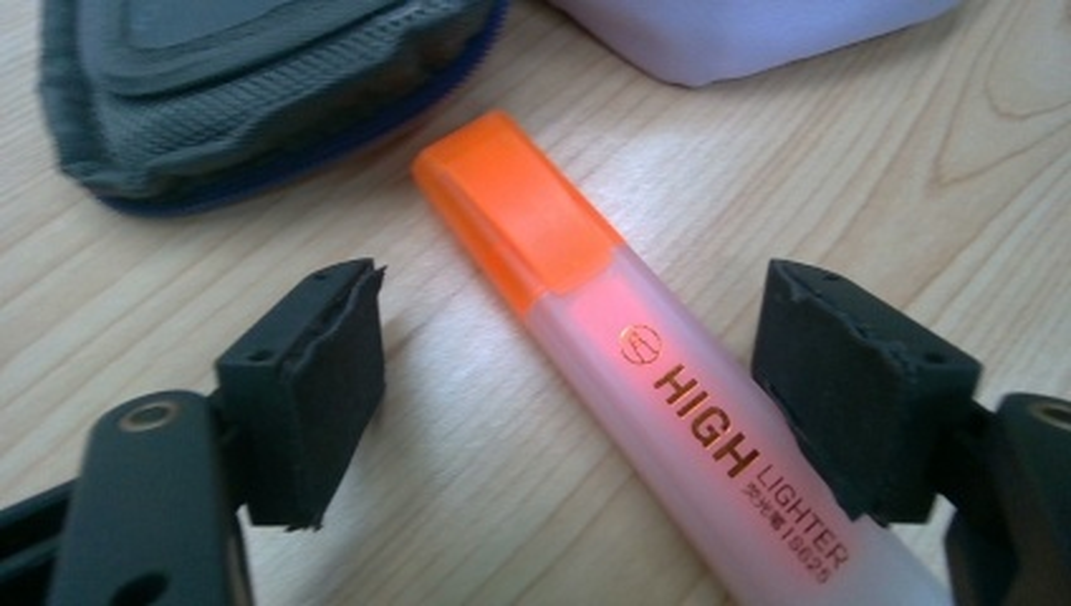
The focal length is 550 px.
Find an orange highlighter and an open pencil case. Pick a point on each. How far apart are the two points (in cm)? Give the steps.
Orange highlighter: pixel (632, 367), depth ≈ 9.3 cm
Open pencil case: pixel (253, 87), depth ≈ 10.4 cm
Difference across the image ≈ 8.8 cm
Depth difference = 10.4 - 9.3 = 1.1 cm
Straight-line distance = sqrt(difference across the image^2 + depth difference^2) = sqrt(8.8^2 + 1.1^2) = 8.9 cm
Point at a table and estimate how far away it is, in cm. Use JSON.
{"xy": [418, 481], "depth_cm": 9.6}
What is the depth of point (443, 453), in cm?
9.8
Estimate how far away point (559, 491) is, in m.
0.10
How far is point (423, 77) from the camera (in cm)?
10.4
